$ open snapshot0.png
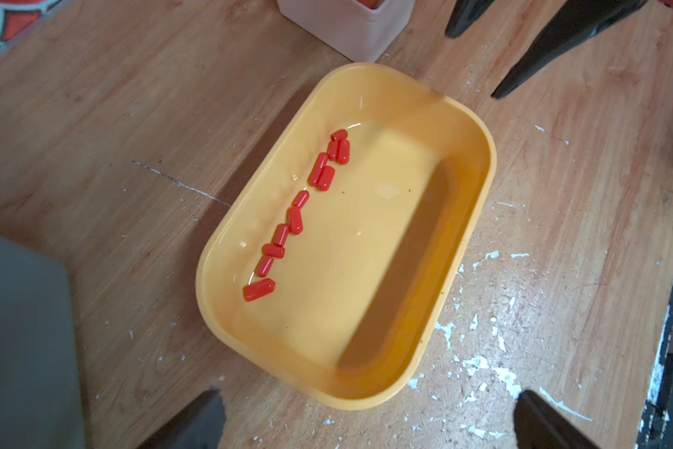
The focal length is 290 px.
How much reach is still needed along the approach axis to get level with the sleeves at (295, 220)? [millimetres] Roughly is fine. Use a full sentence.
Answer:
Projected onto the approach axis, the distance from the fingertips to the sleeves at (295, 220) comes to 193 millimetres.
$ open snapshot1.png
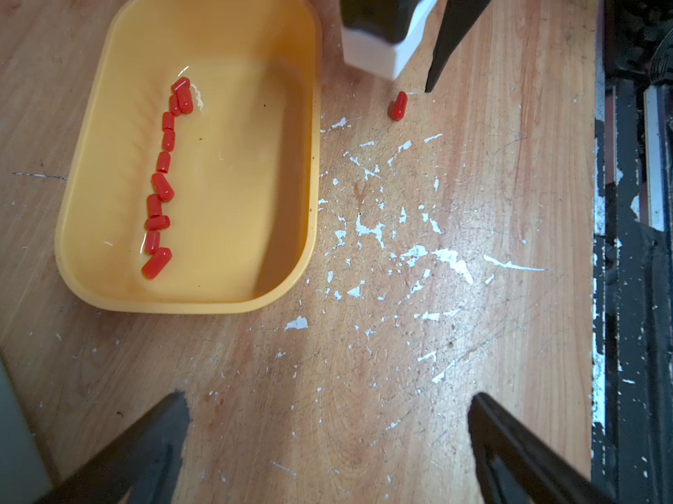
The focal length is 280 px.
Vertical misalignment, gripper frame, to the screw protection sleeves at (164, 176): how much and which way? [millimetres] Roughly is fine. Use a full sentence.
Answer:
In the end effector frame, the vertical misalignment between the approach axis and the screw protection sleeves at (164, 176) is 26 millimetres up.
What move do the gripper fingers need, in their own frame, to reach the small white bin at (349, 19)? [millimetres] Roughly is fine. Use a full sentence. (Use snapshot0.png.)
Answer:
Reaching the small white bin at (349, 19) means the fingers travel 13 millimetres to the left, 139 millimetres up and 294 millimetres forward.
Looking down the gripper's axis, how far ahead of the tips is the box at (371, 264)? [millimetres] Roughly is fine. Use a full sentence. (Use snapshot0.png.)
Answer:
The approach-axis offset between the TCP and the box at (371, 264) is 174 millimetres.
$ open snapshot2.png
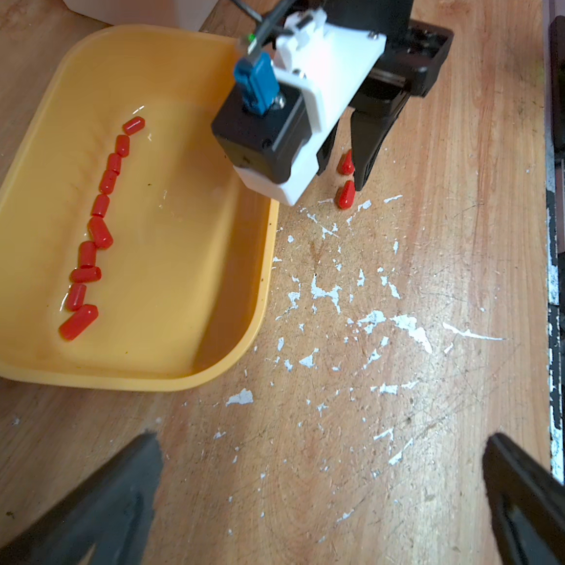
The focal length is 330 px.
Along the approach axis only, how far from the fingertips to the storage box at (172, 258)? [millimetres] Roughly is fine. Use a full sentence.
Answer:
The axial distance from the jaws to the storage box at (172, 258) is 169 millimetres.
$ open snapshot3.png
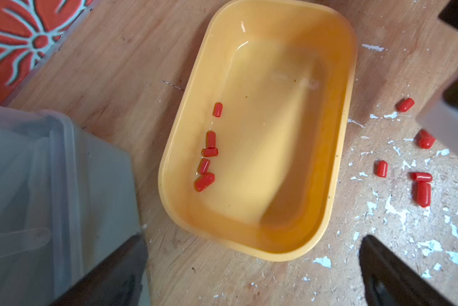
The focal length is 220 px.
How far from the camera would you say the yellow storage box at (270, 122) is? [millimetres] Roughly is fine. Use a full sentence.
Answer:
The range from the camera to the yellow storage box at (270, 122) is 277 millimetres.
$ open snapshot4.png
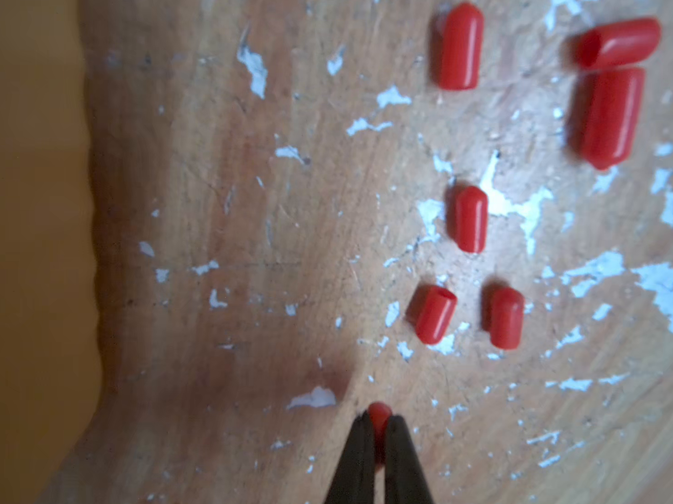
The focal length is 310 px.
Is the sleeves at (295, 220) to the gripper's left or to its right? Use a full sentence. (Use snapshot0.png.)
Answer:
The side of the gripper that the sleeves at (295, 220) is on is the left.
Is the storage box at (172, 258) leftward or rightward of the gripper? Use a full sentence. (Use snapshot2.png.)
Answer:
Relative to the end effector, the storage box at (172, 258) falls on the left.
